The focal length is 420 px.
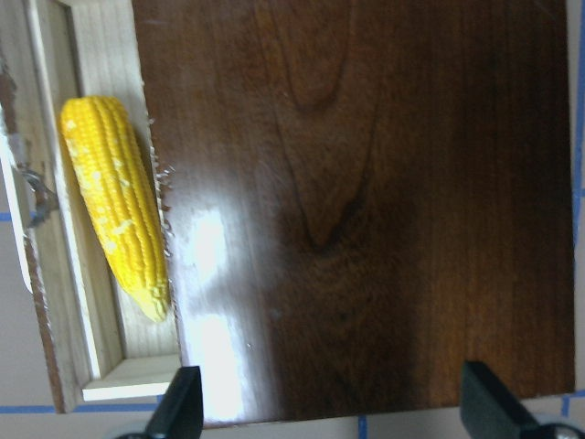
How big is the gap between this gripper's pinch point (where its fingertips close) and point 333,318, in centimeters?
11.5

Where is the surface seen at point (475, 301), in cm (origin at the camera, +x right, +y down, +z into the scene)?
(11.5, 5.1, 27.0)

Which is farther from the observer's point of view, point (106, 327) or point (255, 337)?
point (106, 327)

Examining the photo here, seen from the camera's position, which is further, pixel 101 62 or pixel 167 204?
pixel 101 62

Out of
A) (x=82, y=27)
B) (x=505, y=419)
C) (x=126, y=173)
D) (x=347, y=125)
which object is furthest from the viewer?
(x=82, y=27)

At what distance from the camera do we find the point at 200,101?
26.0 centimetres

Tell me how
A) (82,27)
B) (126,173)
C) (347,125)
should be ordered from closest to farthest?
(347,125) → (126,173) → (82,27)

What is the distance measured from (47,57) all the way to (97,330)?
0.212 metres

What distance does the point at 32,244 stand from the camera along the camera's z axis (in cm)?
29.5

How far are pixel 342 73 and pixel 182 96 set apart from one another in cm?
9.8

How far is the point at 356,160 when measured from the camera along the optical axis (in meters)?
0.261

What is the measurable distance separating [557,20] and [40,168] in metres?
0.352

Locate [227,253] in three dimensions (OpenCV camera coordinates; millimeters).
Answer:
(-43, 21, 270)

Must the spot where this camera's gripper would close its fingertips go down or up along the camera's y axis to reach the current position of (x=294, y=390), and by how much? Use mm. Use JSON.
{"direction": "down", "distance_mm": 55}

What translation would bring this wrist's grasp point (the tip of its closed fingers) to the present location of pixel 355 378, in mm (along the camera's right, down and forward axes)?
(27, 46, 118)

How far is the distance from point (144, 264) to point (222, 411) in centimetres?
11.9

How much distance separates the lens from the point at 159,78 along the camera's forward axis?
0.849 feet

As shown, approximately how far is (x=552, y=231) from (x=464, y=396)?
168 mm

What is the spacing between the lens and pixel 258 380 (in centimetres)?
28.1

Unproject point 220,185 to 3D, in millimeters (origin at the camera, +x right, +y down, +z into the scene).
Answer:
(-46, -23, 265)

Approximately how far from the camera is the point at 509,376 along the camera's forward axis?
274 millimetres

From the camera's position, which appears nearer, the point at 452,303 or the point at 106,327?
the point at 452,303

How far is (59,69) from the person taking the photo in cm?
32.7

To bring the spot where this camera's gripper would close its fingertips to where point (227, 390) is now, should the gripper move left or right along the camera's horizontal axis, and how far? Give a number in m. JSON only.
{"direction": "left", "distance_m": 0.057}

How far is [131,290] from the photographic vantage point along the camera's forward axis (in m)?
0.323

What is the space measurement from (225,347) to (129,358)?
0.139m

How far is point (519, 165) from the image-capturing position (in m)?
0.260
